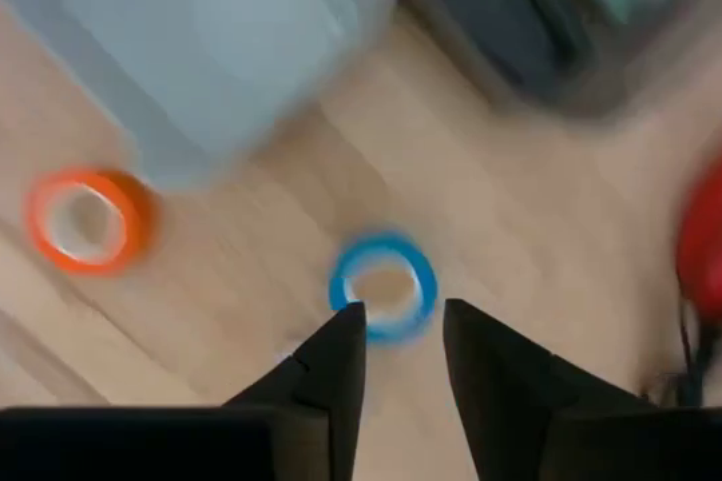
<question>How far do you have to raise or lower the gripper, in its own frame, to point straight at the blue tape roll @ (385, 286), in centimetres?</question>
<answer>5.7 cm down</answer>
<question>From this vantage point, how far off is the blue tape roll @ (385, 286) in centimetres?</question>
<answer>roughly 25.6 cm</answer>
